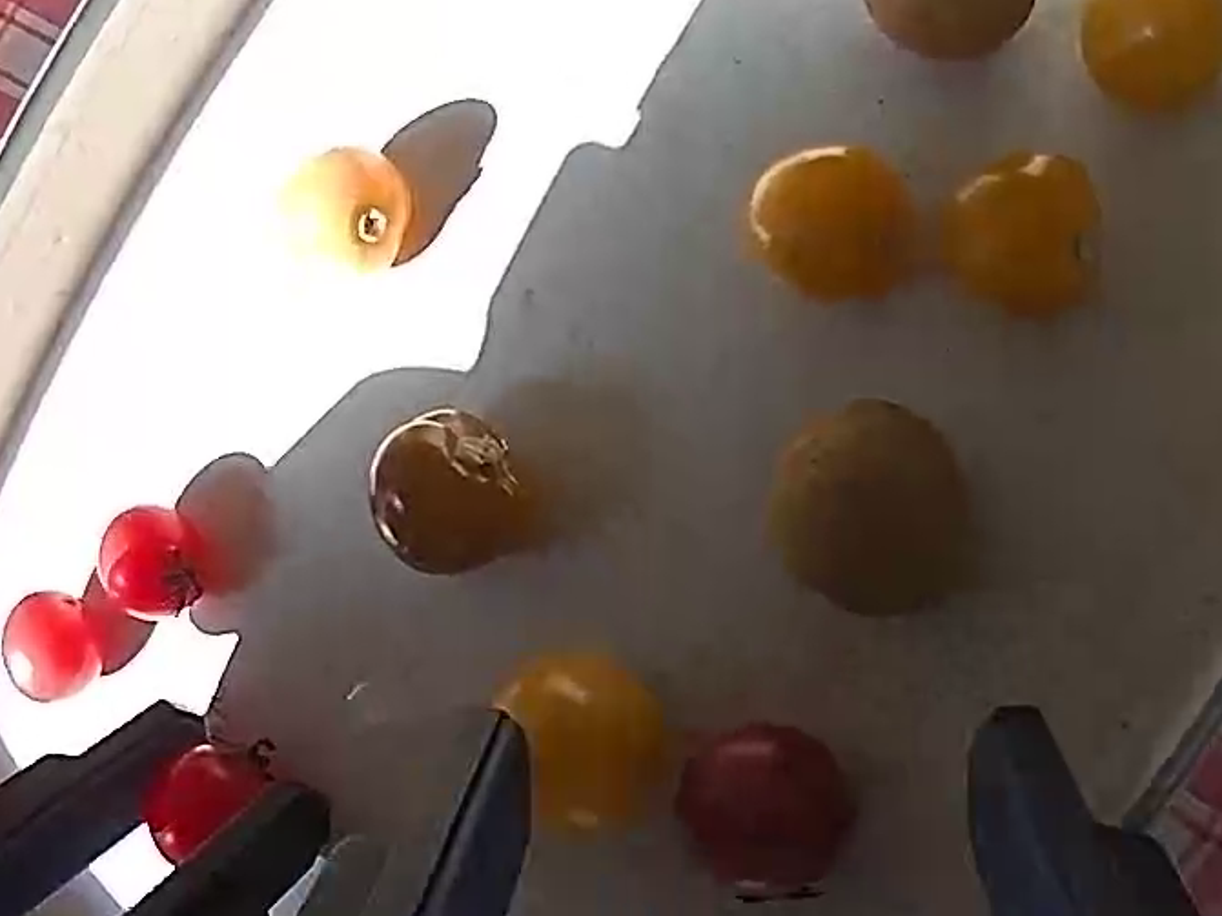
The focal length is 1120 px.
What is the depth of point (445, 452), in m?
0.148
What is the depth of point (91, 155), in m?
0.184
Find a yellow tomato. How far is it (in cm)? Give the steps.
Location: (585, 740)
Edges: (562, 654), (624, 826)
Apparent span = sqrt((624 - 562)**2 + (826 - 654)**2) = 183 px
Physical span ~ 2.4 cm
Distance from the camera = focal length * physical span / apparent span = 1120 * 2.4 / 183 = 14.7 cm
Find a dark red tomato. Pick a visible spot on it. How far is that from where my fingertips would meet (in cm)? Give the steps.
Where the fingertips would meet: at (753, 764), depth ~ 12.9 cm
Dark red tomato: at (762, 804), depth ~ 13.4 cm
Ahead = object depth - fingertip depth = 13.4 - 12.9 = 0.5 cm
Right of the fingertips ~ 0.1 cm
Down from the fingertips ~ 0.7 cm
Total distance = sqrt(ahead**2 + right**2 + down**2) = sqrt(0.5**2 + 0.1**2 + 0.7**2) = 0.9 cm
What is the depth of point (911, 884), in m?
0.142
